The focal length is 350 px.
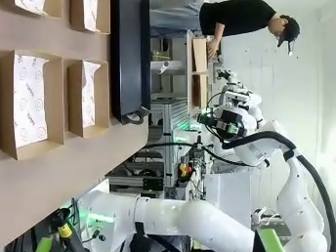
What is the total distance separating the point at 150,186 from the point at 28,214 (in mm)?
2129

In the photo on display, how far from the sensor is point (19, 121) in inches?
18.72

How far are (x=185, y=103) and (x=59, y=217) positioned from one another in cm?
192.3

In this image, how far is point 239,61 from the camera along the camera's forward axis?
4587mm

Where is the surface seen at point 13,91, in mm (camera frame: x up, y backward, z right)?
(43, -417, -196)

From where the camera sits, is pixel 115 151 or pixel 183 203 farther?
pixel 183 203

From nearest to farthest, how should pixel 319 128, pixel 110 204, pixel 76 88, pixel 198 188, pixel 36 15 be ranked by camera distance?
1. pixel 36 15
2. pixel 76 88
3. pixel 110 204
4. pixel 198 188
5. pixel 319 128

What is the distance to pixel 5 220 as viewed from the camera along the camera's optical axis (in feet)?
1.426

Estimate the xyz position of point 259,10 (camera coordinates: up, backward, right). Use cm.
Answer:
(86.0, -247.8, 67.9)

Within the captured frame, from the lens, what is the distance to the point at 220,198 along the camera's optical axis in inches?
99.90

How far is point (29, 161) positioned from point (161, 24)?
2340 mm

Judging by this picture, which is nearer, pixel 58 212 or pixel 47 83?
pixel 47 83

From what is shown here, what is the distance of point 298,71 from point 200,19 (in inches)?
93.61

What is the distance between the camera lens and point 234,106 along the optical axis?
3.663 feet

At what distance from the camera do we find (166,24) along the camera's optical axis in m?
2.686

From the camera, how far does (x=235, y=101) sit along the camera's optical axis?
44.65 inches

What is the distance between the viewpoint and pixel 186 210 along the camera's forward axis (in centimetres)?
99.5

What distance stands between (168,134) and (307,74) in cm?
280.8

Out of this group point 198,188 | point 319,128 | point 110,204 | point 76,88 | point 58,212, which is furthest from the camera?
point 319,128

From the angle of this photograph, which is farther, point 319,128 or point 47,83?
point 319,128

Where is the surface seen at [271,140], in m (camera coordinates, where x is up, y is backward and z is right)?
(-0.043, -1.030, 0.309)

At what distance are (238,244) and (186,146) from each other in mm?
1693

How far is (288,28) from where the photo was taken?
2.441m
